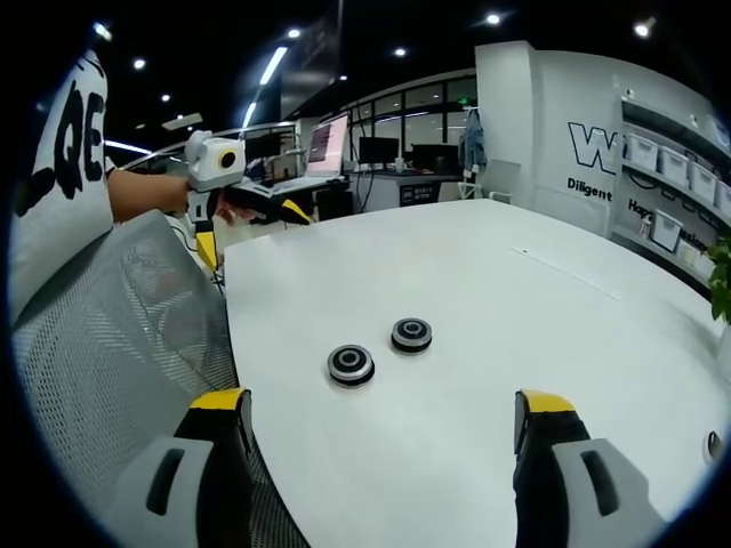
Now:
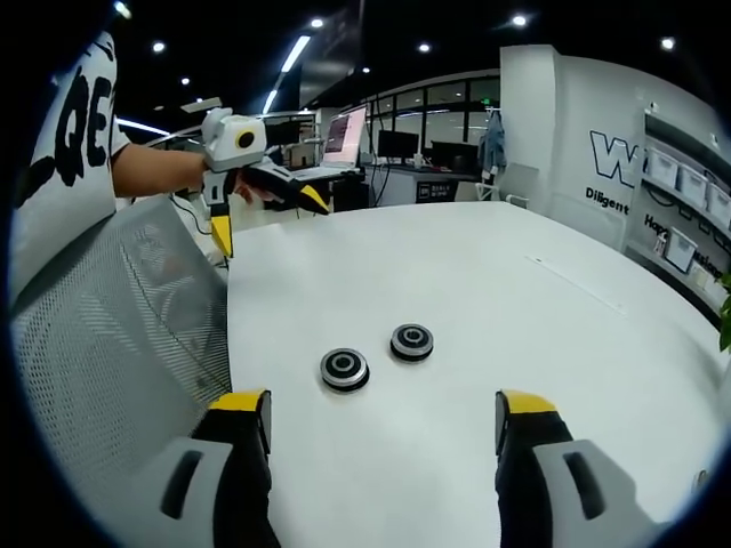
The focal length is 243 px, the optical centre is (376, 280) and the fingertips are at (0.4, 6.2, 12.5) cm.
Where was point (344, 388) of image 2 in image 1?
[351, 382]
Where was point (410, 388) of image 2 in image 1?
[413, 379]
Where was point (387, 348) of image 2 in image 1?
[388, 341]
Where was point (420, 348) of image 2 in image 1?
[420, 339]
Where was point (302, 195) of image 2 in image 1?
[284, 209]
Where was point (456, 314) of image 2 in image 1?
[450, 307]
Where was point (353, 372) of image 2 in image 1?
[359, 367]
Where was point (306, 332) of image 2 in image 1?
[308, 333]
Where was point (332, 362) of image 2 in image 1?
[339, 358]
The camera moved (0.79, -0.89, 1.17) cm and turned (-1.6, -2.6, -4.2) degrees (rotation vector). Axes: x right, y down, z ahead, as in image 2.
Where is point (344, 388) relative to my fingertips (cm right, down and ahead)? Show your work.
In image 1: (351, 382)
Lens distortion: small
With the camera's turn undone = (351, 382) rotated by (1.6, 2.6, 4.2) degrees = (355, 372)
Disparity in y = 372 - 388 = -16 px
Pixels from centre = 372 - 280 = 92 px
Depth = (focal length * move down - pixels from centre * move ahead) / disparity = (243 * (-0.89) - 92 * 1.17) / (-16) = (-216.27 - 107.64) / (-16) = -323.91 / (-16) = 20.2 cm
Right of the camera: about -2.8 cm
Down from the camera: about 9.7 cm
Offset = (right, down, depth) - fingertips = (-2.8, 9.7, 20.2) - (0.4, 6.2, 12.5) = (-3.2, 3.5, 7.7) cm
Would closing now pinch that exact spot? no
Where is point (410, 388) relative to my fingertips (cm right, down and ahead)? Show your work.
In image 1: (413, 379)
Lens distortion: too large to triangulate
Depth by eye: about 20.4 cm
Right of the camera: about 3.1 cm
Down from the camera: about 9.9 cm
Offset = (right, down, depth) - fingertips = (3.1, 9.9, 20.4) - (0.4, 6.2, 12.5) = (2.7, 3.7, 7.9) cm
Would closing now pinch that exact spot? no
